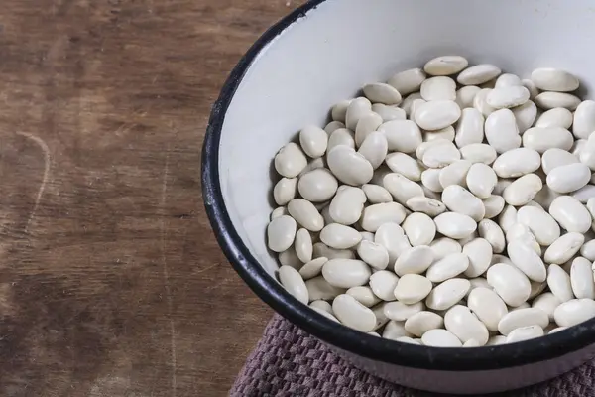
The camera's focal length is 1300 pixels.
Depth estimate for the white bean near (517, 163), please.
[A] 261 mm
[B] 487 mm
[B] 487 mm

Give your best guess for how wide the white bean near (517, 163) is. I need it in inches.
0.4 in

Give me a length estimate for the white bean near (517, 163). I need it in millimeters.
18 mm

